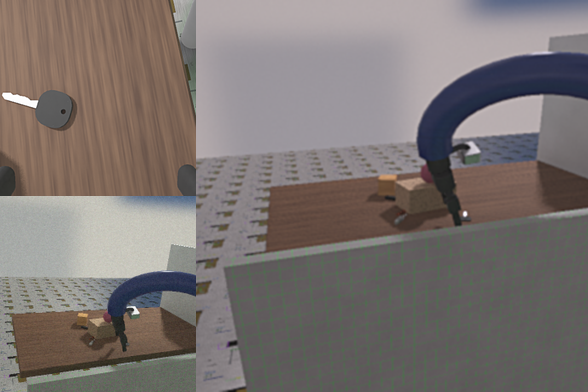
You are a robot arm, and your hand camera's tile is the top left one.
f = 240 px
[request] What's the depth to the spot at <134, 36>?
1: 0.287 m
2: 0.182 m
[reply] 2
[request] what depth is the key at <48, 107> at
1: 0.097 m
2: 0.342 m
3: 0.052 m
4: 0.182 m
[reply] 4
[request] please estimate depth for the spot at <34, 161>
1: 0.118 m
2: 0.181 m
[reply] 2
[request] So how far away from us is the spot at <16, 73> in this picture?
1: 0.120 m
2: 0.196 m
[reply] 2
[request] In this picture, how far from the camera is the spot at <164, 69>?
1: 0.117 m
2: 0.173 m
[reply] 2
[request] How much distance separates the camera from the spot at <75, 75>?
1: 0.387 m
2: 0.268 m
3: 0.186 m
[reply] 3
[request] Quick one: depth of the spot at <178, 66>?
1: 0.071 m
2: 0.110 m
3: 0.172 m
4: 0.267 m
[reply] 3
